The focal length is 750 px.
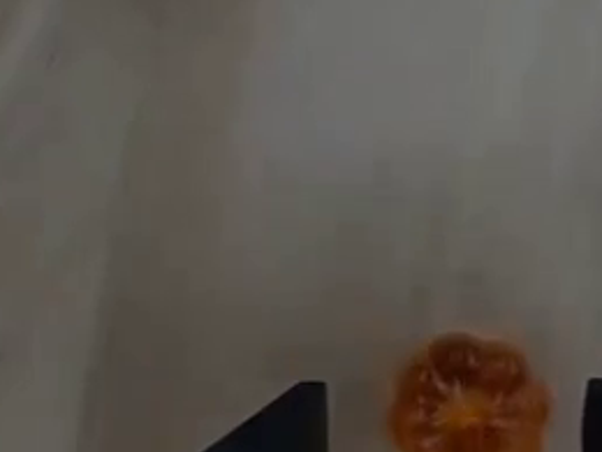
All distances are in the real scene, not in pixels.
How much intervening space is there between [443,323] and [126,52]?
0.062 m

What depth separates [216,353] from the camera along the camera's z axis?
116mm

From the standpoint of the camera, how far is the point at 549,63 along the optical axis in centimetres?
11.1

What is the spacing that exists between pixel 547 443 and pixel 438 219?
0.038m

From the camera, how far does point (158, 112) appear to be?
11.7 cm

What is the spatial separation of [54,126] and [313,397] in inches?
2.26

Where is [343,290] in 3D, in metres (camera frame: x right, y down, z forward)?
(0.007, 0.010, 0.114)

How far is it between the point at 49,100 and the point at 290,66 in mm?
37

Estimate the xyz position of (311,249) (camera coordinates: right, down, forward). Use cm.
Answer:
(0.2, 0.4, 11.4)

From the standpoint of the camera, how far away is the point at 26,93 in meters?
0.119

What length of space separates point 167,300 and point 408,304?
0.036m

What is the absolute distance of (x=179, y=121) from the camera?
0.117m

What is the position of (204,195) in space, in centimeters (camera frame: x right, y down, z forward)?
(-1.4, -0.4, 11.6)

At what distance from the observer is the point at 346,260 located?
0.373 feet

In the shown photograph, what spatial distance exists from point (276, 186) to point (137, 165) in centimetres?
2.1

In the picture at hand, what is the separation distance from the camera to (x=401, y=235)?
0.113m

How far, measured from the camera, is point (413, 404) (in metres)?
0.106

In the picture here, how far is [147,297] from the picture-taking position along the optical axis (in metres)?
0.117
